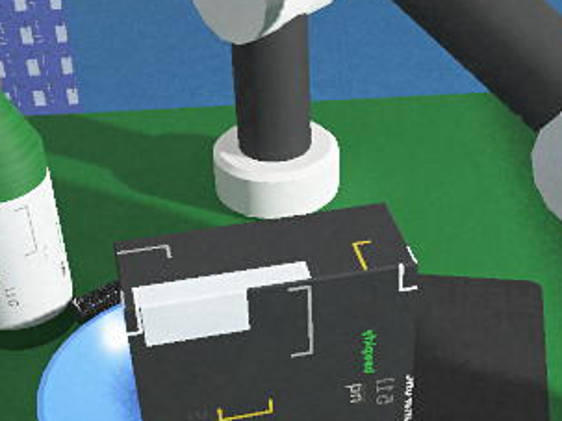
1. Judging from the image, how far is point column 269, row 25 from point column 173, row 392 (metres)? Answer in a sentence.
The distance is about 0.319 metres.
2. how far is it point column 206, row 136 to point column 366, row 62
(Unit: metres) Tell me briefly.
Just about 2.095 metres.
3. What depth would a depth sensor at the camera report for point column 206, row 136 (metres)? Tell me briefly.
0.774 metres from the camera.
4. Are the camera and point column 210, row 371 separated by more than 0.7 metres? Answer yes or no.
no
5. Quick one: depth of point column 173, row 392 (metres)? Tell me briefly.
Roughly 0.332 metres from the viewpoint.
